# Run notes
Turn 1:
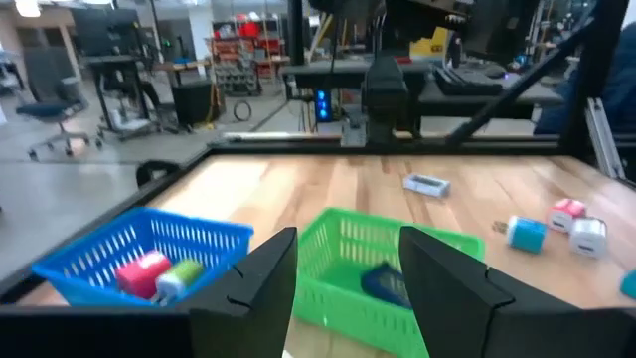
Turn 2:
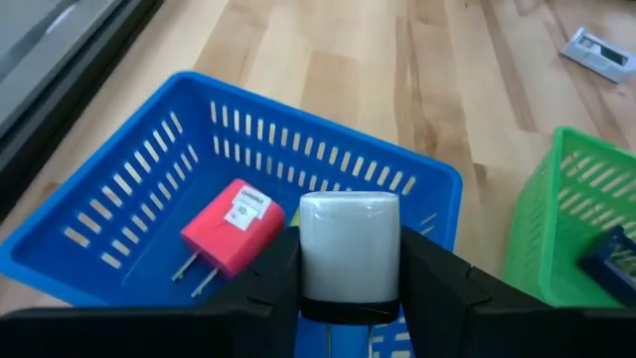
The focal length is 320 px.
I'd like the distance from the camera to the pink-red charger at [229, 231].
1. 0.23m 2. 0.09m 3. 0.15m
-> 3.
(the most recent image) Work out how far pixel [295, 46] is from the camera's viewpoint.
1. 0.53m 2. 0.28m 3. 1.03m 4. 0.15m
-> 2.
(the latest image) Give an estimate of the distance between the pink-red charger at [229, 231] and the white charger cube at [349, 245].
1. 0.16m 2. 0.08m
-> 2.
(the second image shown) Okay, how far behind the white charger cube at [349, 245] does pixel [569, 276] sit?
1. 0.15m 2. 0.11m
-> 2.
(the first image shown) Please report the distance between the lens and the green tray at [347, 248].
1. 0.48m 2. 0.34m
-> 2.
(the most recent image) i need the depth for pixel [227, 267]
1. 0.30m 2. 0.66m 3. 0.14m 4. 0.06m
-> 3.
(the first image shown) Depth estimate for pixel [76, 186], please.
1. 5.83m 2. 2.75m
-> 2.
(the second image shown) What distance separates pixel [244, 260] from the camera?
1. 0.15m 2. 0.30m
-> 1.
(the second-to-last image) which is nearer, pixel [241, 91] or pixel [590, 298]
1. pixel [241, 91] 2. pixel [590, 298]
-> 2.
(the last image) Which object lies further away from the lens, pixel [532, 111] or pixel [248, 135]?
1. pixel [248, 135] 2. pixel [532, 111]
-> 2.
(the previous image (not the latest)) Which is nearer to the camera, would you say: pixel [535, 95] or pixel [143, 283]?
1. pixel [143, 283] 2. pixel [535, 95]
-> 1.
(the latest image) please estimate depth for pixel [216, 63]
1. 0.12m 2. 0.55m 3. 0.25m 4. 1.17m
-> 3.
